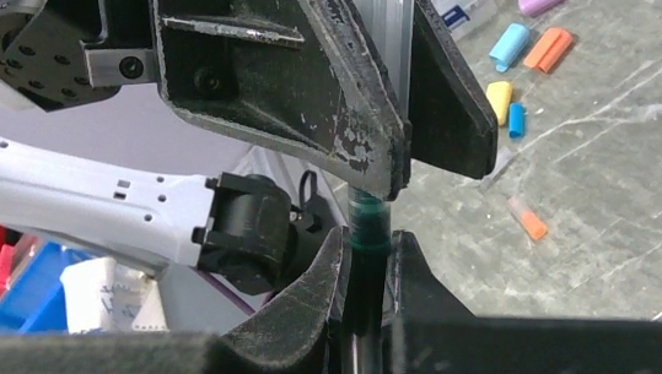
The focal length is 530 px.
Out of the surface at x=386, y=80 and the surface at x=245, y=41, which is closer in?
the surface at x=386, y=80
What is the distance between the camera and the surface at x=80, y=81?
0.254 m
What's the straight distance from the surface at x=259, y=128 over to the surface at x=143, y=354?
0.095 m
How far away does the surface at x=143, y=354 sit from the point where this was shot?
0.035 m
Who's farther from the camera here, the surface at x=259, y=128 or the surface at x=73, y=290?
the surface at x=73, y=290
How far off is the surface at x=613, y=239 from whoever took this picture?
0.346 m
